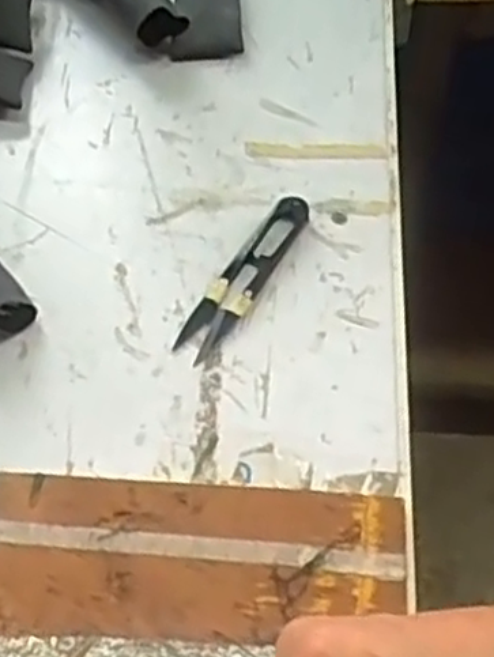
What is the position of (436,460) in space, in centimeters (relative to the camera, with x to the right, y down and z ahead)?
(23.2, 16.1, 121.1)

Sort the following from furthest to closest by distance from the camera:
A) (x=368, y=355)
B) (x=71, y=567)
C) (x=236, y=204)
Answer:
(x=236, y=204) > (x=368, y=355) > (x=71, y=567)

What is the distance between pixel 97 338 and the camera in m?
0.469

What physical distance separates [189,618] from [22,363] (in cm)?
14.8

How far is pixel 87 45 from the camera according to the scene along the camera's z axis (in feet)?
1.883

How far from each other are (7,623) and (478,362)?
810 millimetres

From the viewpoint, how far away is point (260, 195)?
0.513m

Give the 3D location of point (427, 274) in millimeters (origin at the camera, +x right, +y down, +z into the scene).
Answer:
(190, -58, 1030)

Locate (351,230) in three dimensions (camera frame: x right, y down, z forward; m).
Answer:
(0.054, -0.051, 0.501)

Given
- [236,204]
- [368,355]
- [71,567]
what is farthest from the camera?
[236,204]

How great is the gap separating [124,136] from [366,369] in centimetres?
19.0

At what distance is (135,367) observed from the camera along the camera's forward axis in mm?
461

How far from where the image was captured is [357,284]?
484 millimetres

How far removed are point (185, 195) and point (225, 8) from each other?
0.419 ft

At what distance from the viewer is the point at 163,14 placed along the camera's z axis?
53.6 centimetres

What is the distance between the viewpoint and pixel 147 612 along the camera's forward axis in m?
0.391

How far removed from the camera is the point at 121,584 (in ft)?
1.305

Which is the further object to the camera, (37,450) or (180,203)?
(180,203)

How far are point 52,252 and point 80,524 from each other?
0.486ft

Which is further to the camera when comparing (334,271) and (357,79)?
(357,79)

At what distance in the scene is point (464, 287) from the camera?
103.9 centimetres

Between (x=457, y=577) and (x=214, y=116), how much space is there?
0.792 meters

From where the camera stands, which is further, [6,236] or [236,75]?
[236,75]
